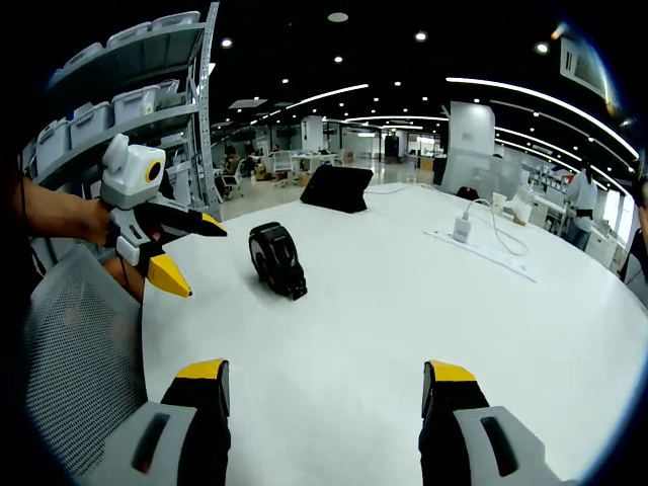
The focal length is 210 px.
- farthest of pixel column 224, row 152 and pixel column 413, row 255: pixel column 224, row 152
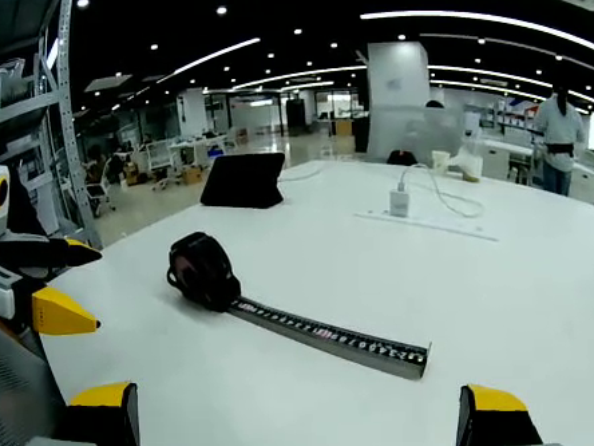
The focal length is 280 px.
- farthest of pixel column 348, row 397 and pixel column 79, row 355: pixel column 79, row 355
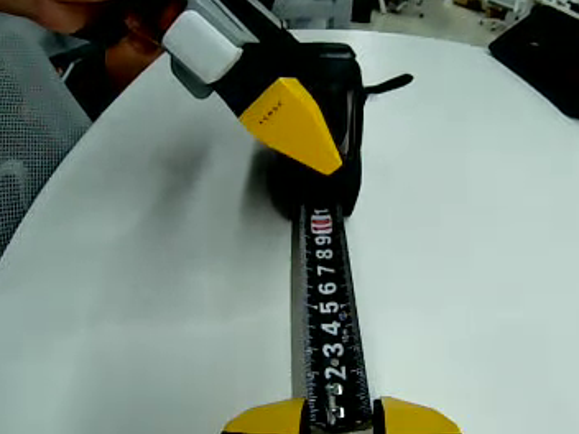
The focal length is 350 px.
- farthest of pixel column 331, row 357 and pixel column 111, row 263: pixel column 111, row 263
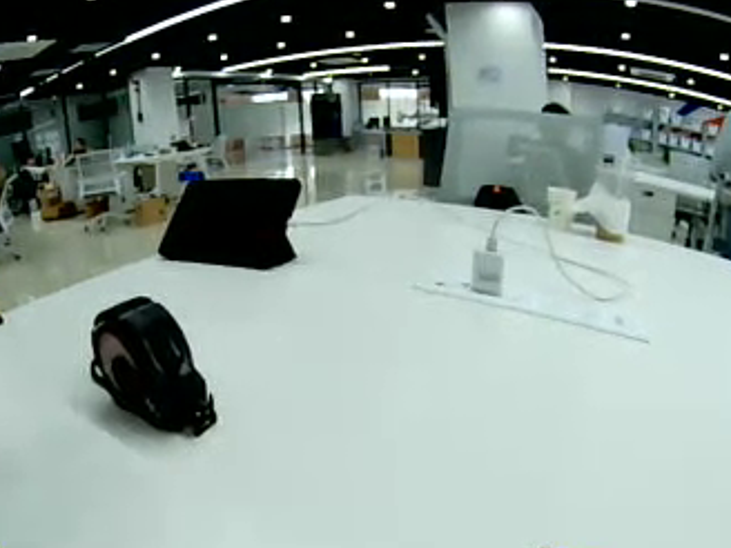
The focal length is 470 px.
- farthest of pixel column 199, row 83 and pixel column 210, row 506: pixel column 199, row 83
